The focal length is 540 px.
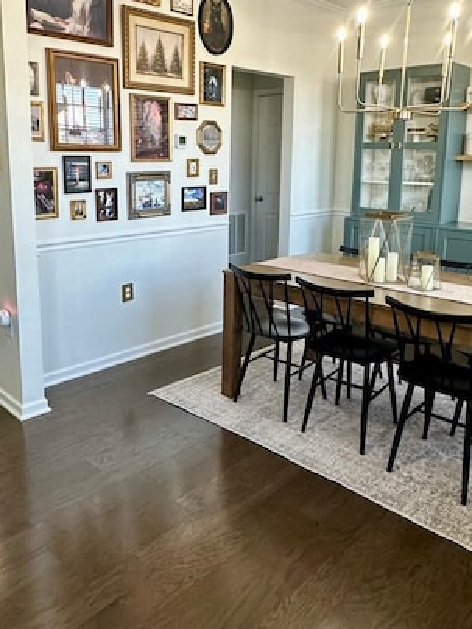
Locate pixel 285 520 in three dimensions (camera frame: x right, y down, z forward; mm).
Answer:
(205, 837, 2387)

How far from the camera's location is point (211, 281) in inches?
179

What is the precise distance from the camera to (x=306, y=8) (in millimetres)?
4576

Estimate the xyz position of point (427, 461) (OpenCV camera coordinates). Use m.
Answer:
(0.95, 0.71, 2.84)

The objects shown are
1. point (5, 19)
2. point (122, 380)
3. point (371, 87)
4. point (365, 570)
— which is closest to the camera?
point (365, 570)

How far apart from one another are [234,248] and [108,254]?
7.47 feet

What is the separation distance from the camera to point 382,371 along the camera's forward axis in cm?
394

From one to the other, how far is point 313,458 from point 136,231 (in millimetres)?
2007

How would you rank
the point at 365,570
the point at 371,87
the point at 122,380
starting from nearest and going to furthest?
the point at 365,570
the point at 122,380
the point at 371,87

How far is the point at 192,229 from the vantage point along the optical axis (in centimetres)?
426

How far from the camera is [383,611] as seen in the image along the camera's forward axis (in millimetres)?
1965

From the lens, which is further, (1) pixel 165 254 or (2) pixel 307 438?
(1) pixel 165 254

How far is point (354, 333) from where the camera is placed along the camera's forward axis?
3124mm

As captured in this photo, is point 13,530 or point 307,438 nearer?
point 13,530

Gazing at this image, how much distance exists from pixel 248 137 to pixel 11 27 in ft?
11.3

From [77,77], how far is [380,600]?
3.15 m

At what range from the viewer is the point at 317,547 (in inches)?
88.6

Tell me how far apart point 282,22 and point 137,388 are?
3.28 meters

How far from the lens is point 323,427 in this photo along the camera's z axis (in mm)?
3136

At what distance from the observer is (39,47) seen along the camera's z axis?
306cm

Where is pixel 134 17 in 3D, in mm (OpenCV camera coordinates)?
(-681, -2003, 3418)

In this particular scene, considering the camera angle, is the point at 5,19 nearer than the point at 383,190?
Yes

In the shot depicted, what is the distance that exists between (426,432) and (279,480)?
0.93 meters
